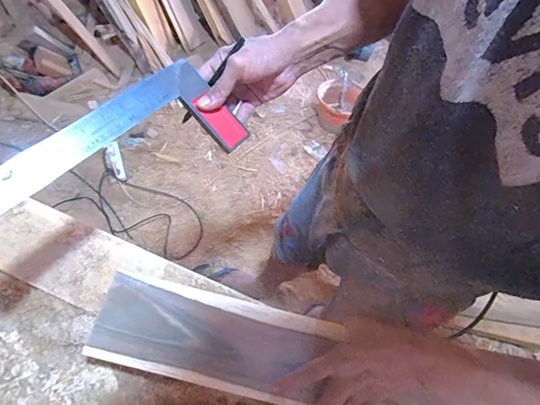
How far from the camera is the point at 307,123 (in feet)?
5.60

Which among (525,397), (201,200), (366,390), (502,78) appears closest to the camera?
(502,78)

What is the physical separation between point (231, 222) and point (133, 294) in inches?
38.57

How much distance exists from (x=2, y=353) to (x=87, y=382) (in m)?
0.13

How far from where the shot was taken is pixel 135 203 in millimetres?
1362

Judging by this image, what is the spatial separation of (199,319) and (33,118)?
151.3cm

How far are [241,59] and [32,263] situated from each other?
0.41 m

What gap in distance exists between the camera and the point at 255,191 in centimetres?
150.2

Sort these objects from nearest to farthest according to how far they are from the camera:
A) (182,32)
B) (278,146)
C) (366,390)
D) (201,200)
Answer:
(366,390), (201,200), (278,146), (182,32)

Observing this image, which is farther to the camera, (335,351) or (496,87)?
(335,351)

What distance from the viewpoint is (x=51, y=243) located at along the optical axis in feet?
1.74

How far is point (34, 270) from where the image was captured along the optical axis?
50.8 cm

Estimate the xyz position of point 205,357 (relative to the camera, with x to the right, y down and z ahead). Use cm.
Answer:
(-8.2, 19.4, 45.2)

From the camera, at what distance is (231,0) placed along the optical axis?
1922 millimetres

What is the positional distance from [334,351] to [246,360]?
10.9cm

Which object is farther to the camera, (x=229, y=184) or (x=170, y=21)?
(x=170, y=21)

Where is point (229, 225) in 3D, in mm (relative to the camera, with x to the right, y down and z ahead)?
(-162, 91, 1444)

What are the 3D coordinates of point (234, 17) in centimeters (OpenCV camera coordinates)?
(-20.0, -102.2, 201.3)

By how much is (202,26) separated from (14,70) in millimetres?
884

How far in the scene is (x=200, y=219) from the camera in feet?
4.71

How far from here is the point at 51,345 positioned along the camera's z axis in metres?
0.50

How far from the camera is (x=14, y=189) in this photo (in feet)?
1.10

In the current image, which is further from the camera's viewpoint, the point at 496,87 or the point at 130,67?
the point at 130,67
